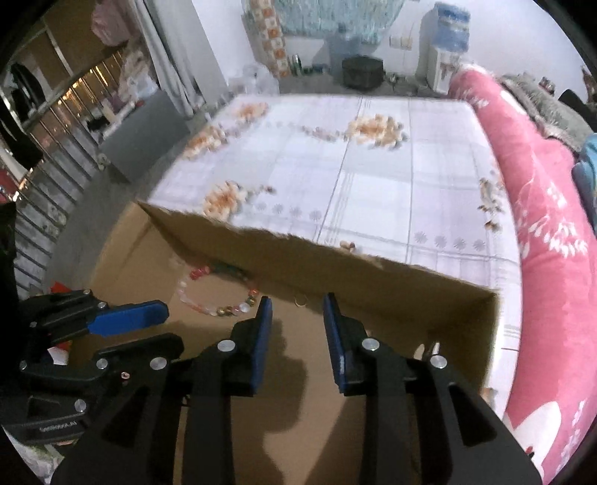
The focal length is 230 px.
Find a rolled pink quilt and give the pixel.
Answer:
[541,224]

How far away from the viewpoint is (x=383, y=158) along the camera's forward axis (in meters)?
0.301

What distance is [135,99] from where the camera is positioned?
3.252 ft

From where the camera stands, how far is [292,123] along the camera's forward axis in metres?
0.386

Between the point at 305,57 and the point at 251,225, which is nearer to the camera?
the point at 251,225

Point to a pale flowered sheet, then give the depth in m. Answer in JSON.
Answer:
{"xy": [373, 179], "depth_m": 0.286}

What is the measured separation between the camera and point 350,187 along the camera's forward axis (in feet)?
0.945

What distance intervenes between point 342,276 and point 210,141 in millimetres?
402

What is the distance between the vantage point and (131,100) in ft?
3.273

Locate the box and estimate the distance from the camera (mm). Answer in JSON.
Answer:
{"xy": [335, 269], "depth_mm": 153}

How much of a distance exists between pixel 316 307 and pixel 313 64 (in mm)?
1992

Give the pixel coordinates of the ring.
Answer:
[299, 300]

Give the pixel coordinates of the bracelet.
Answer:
(224, 310)

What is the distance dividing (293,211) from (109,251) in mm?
221

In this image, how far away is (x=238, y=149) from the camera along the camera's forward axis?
0.374m

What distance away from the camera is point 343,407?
169 mm

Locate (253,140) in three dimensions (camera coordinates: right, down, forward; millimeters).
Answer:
(-76, -193, 380)

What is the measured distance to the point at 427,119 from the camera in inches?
12.38

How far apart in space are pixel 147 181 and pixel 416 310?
1.548 meters

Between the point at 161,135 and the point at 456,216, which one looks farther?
the point at 161,135

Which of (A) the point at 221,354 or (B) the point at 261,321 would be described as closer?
(A) the point at 221,354

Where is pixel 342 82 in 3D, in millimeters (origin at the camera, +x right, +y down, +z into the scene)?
(330, -1141, 1270)
